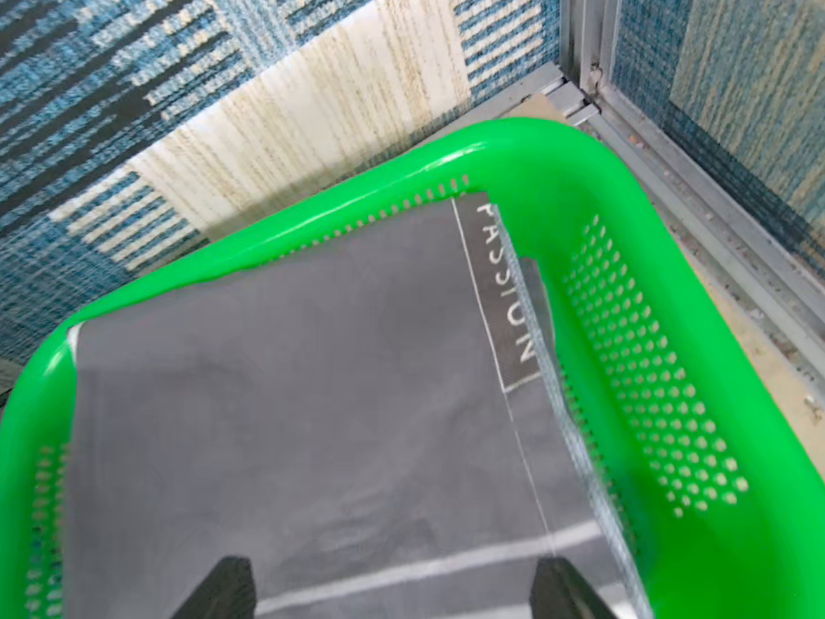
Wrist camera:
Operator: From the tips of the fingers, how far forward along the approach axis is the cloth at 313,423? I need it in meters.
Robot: 0.136 m or so.
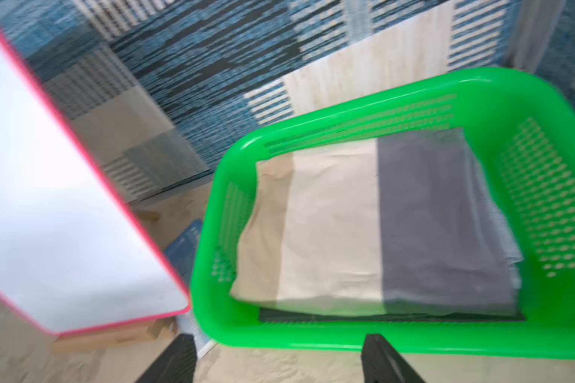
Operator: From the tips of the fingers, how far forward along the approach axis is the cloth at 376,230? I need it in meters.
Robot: 0.177 m or so.
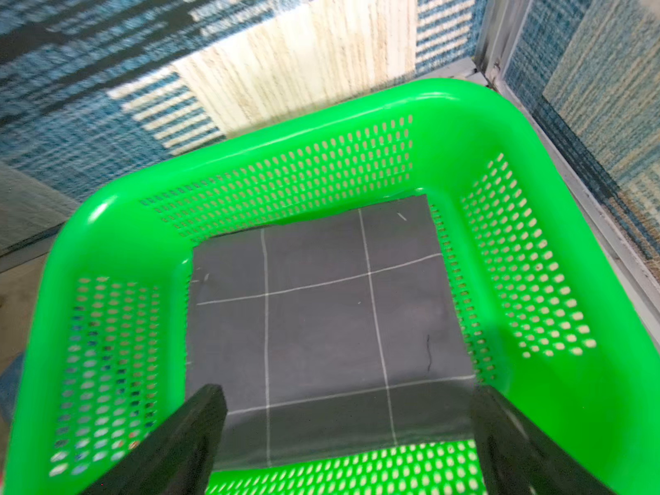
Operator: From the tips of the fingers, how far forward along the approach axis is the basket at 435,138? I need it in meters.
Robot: 0.196 m or so.
